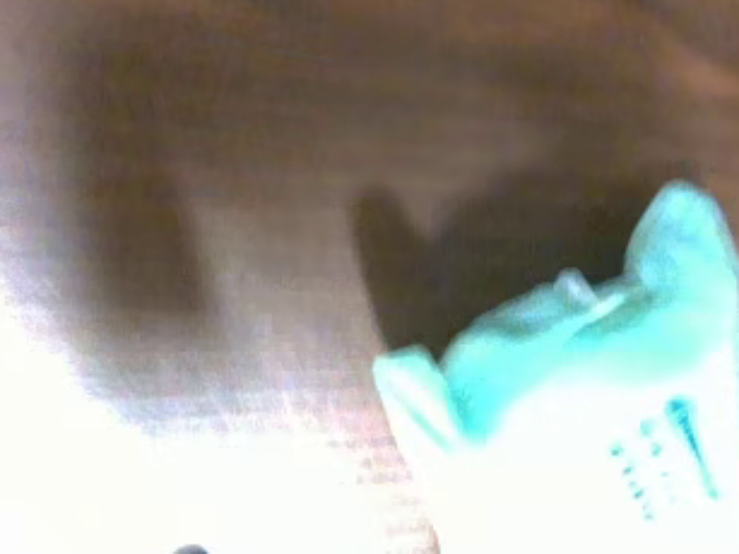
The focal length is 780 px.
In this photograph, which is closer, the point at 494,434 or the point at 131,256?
the point at 494,434

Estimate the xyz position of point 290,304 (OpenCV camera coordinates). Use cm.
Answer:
(-1.3, 0.5, 13.7)

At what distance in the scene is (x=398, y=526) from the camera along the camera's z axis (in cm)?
14.9

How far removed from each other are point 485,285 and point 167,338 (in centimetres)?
5.6

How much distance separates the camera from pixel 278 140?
0.13 metres

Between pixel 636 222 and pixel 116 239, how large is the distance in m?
0.09

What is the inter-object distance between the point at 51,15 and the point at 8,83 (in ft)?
0.04

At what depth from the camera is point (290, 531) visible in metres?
0.14

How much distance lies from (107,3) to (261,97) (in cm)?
2.5

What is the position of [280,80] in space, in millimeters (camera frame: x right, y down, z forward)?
(-14, -31, 130)

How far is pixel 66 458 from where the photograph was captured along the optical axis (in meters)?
0.13

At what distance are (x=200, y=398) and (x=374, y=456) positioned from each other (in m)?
0.03

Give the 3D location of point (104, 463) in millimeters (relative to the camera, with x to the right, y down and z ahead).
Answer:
(-43, 31, 135)

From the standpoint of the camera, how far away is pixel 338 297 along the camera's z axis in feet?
0.46

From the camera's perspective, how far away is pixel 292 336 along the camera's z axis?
0.454 feet

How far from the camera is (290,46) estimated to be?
0.13 meters

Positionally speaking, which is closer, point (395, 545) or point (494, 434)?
point (494, 434)

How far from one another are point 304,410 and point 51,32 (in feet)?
0.23

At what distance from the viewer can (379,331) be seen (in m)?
0.14

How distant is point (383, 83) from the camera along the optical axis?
0.13 meters
